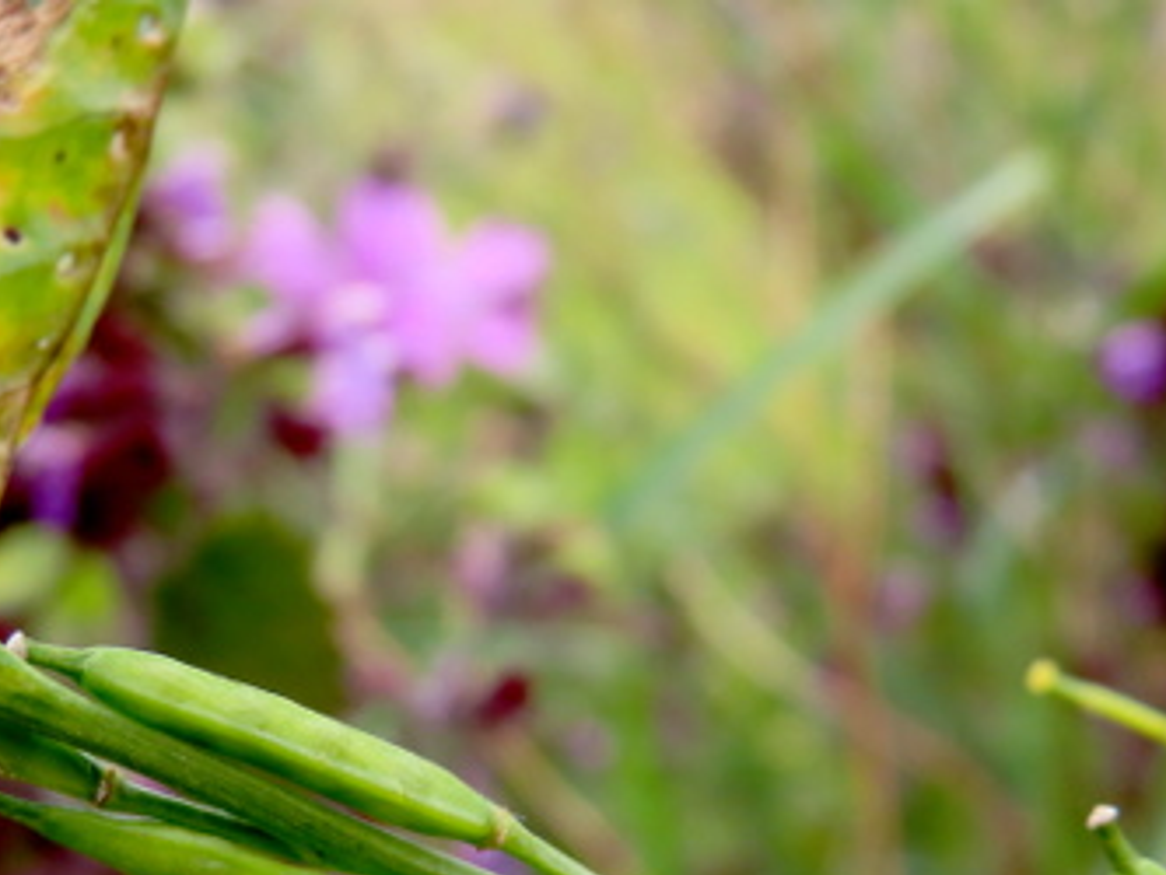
In camera coordinates, point column 285, row 862 has a depth of twelve centimetres.
Of point column 106, row 453 and the magenta flower at column 390, row 299, the camera is farther from the magenta flower at column 390, row 299.
The z-distance from the camera to point column 194, row 376 is twenty-two centimetres.
Measured point to point, the magenta flower at column 390, row 299 and point column 194, row 376 are three centimetres apart.
Measured from the camera, point column 239, row 768 is twelve centimetres away.
